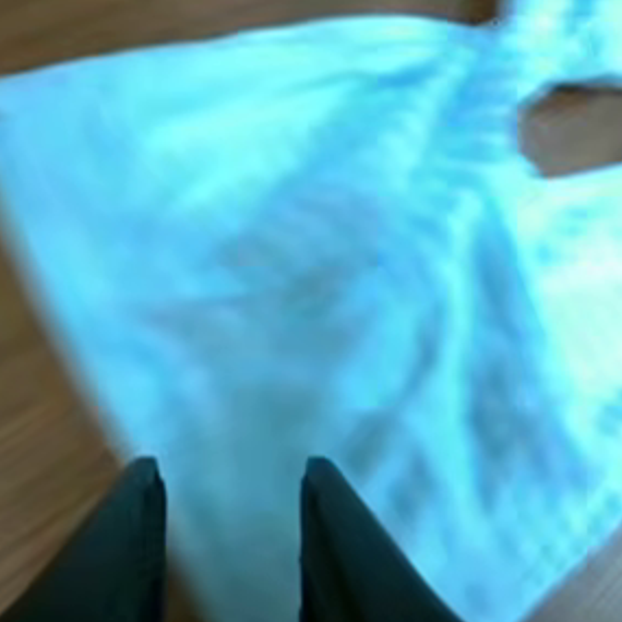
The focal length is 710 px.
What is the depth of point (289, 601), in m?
0.177
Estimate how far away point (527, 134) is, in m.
0.259
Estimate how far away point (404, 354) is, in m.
0.210
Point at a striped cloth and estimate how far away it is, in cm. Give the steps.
Location: (328, 284)
Edges: (308, 24), (595, 545)
Apparent span = √((595 - 308)² + (545 - 24)²) = 595 px
True span ≈ 18.9 cm
Depth = focal length × true span / apparent span = 710 × 18.9 / 595 = 22.6 cm
